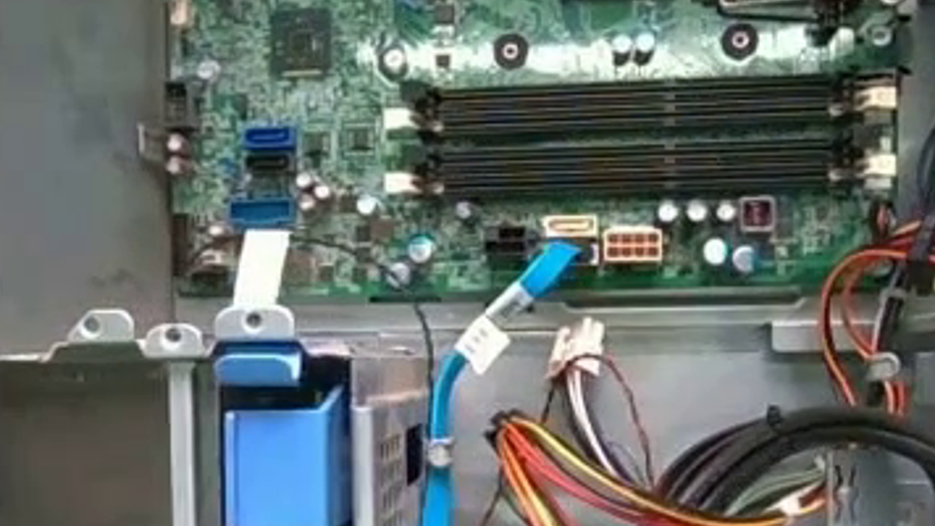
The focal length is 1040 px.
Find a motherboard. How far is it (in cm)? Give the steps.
Location: (508, 1)
Edge pixels: (172, 24), (899, 24)
Apparent size = 899 - 172 = 727 px
Physical size ≈ 24.4 cm
Depth = focal length * physical size / apparent size = 1040 * 24.4 / 727 = 34.9 cm
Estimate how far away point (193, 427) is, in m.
0.23
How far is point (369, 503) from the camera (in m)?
0.23
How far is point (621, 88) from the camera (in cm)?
34.2
